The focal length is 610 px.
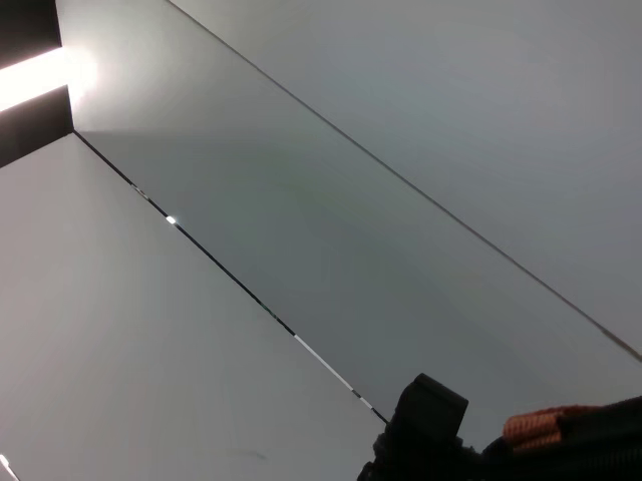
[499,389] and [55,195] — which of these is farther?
[55,195]

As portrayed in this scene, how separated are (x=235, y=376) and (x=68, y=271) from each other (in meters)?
0.320

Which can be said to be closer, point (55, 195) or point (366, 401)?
point (366, 401)

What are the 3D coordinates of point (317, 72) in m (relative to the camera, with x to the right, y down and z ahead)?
(-0.011, -0.184, 0.659)

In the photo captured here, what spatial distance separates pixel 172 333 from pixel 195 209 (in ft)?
0.660

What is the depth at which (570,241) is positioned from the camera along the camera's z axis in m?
0.547

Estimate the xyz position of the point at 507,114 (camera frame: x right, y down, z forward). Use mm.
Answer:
(156, -111, 530)

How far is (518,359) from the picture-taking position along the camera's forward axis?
2.153 feet

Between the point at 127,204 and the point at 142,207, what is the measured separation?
1.03 inches

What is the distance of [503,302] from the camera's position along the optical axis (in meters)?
0.634

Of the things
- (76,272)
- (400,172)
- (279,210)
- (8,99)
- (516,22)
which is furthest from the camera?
(8,99)

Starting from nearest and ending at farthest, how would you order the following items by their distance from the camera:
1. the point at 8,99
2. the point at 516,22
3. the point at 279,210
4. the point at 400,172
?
the point at 516,22
the point at 400,172
the point at 279,210
the point at 8,99

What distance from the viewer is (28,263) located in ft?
3.157

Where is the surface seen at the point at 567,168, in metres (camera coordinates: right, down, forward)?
(0.202, -0.062, 0.516)

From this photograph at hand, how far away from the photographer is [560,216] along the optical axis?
54.2 centimetres

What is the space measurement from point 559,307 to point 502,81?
0.735 feet

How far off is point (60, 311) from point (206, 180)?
29.3 centimetres

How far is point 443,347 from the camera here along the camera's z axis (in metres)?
0.729

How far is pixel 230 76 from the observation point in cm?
76.7

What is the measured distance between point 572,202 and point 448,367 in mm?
290

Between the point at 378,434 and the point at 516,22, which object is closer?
the point at 516,22

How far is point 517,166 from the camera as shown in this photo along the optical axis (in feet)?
1.797

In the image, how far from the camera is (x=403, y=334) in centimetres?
77.2
